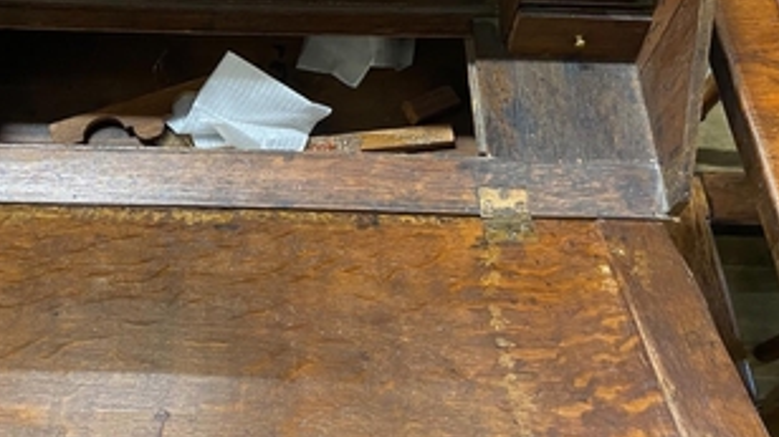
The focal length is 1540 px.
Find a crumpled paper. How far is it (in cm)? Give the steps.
Location: (246, 112)
Opposite edges: (175, 107), (327, 117)
Size in pixels = √((327 − 175)² + (117 − 107)²) = 152 px
Real size ≈ 16.0 cm
Depth = focal length × real size ÷ size in pixels = 1540 × 16.0 ÷ 152 = 162.1 cm
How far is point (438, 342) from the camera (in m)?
1.27
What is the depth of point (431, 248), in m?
1.32
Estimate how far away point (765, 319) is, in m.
1.98
